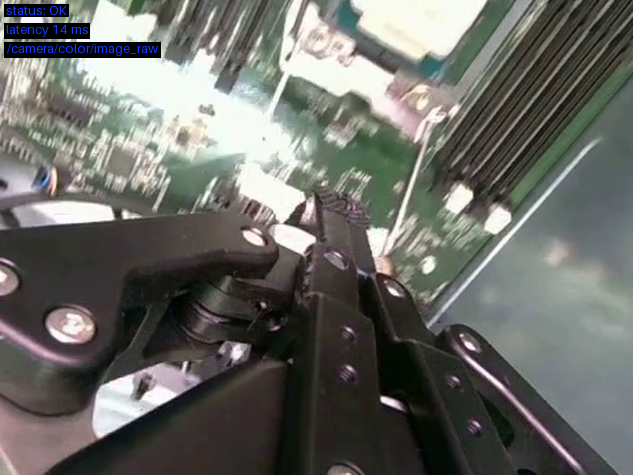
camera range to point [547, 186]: 236 millimeters
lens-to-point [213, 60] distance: 198 millimeters
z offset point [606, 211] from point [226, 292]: 94 millimeters
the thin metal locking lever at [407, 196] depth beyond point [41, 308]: 177 millimeters
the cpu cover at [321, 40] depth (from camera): 203 millimeters
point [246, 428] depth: 71 millimeters
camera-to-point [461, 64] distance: 213 millimeters
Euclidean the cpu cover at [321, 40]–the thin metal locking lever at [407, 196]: 78 millimeters
